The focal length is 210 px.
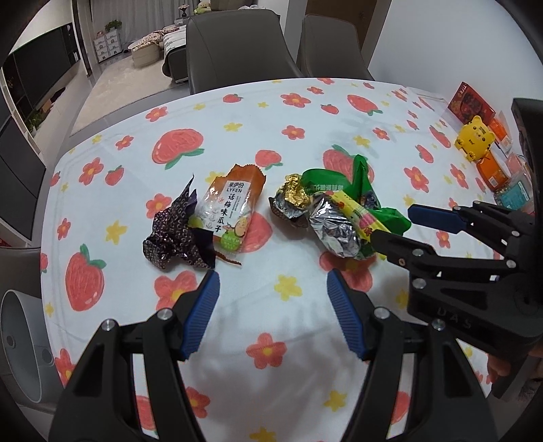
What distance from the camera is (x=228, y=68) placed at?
0.587 meters

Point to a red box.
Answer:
[470,104]

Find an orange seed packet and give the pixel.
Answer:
[231, 211]

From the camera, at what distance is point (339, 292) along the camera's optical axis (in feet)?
0.320

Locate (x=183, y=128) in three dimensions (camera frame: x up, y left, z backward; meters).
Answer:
(0.142, 0.137, -0.276)

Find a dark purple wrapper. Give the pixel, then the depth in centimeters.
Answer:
[176,231], 15.3 centimeters

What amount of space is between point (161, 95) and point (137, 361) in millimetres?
2179

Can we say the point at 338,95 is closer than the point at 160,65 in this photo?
Yes

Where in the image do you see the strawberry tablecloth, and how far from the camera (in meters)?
(238, 143), 0.268 meters

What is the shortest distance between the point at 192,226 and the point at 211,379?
0.148 m

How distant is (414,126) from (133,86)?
271.6 cm

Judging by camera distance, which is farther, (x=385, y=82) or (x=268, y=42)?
(x=385, y=82)

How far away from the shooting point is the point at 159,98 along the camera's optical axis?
151.5cm

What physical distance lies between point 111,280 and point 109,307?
0.100 feet

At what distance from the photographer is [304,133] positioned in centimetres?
29.1

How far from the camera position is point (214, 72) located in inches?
22.49

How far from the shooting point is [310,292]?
189 millimetres

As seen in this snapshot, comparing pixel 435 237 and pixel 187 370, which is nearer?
pixel 187 370

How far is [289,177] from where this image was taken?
213 mm

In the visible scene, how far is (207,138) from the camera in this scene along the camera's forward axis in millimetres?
269

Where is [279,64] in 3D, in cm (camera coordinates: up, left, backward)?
(62.9, -2.7, -66.6)

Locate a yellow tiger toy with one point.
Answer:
(475,141)

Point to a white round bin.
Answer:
(20, 340)
